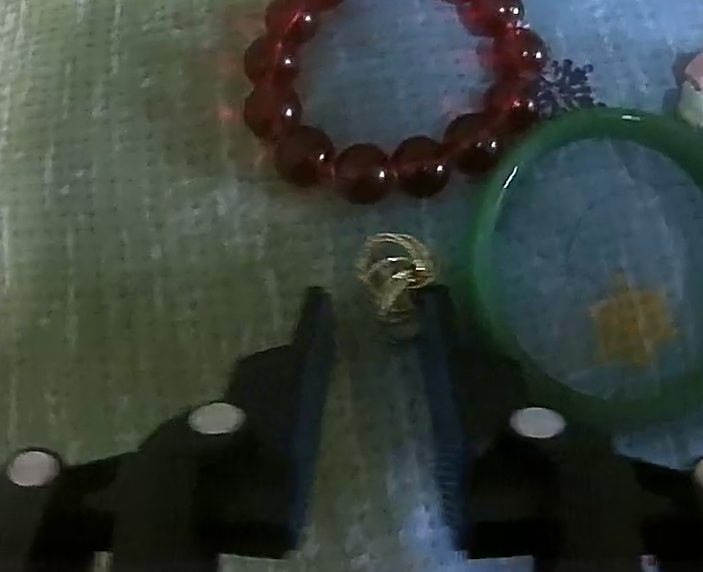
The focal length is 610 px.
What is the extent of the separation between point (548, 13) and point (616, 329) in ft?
0.262

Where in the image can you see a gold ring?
(394, 286)

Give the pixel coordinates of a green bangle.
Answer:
[487,261]

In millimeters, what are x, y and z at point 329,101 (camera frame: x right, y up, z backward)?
(-5, 42, -135)

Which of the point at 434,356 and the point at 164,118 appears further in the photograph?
the point at 164,118

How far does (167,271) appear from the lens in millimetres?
127

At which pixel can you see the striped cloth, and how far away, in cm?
(128, 3), 14.1 cm

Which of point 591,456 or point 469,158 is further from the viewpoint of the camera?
point 469,158

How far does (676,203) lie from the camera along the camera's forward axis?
128mm

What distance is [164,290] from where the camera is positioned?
12.6cm

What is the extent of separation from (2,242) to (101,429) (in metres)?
0.050

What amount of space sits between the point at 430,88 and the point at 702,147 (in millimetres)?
68

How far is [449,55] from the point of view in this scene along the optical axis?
13.5 centimetres

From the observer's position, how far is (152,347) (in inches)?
4.85

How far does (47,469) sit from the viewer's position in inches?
2.83

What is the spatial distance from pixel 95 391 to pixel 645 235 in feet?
0.412

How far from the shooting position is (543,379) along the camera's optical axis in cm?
12.0

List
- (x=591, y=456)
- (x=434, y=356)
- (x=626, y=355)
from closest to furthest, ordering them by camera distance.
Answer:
(x=591, y=456)
(x=434, y=356)
(x=626, y=355)

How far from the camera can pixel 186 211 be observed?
5.11 inches

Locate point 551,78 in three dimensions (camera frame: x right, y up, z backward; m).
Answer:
(0.048, 0.048, -0.133)
